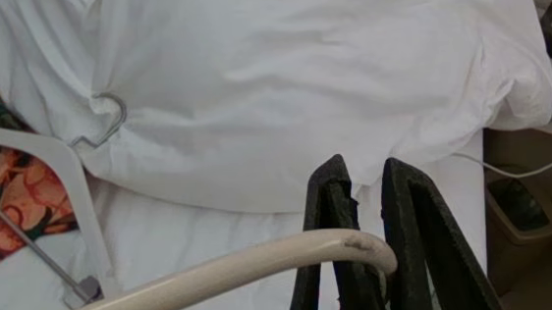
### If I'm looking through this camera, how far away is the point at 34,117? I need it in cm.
96.5

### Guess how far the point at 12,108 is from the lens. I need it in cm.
98.8

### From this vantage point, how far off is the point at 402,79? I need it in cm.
93.3

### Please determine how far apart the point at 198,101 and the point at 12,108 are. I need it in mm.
309

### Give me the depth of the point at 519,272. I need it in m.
1.597

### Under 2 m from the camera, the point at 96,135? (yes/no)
yes

